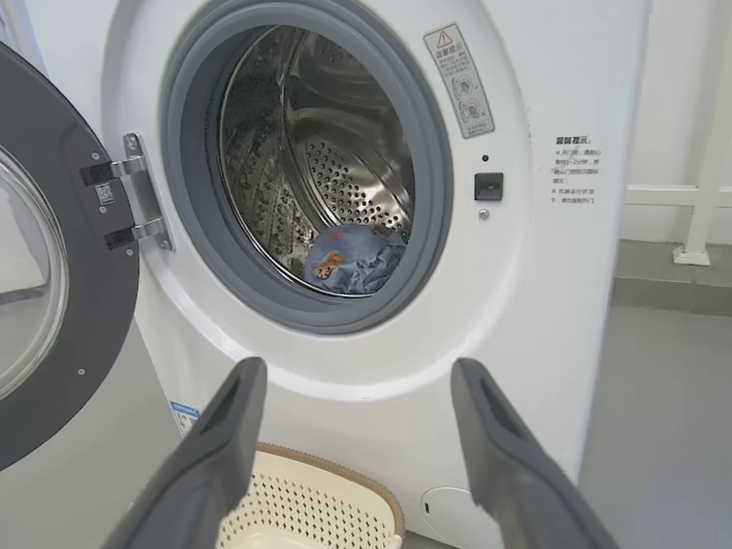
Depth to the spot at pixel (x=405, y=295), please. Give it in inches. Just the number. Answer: 17.5
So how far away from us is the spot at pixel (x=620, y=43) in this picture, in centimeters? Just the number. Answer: 28.5
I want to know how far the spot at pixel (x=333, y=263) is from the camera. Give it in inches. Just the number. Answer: 23.8
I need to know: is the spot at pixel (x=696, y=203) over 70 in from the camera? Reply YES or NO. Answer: NO.
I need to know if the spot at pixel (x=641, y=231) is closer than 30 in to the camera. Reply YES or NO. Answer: NO.
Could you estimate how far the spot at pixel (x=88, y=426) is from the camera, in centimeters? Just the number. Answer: 85.4
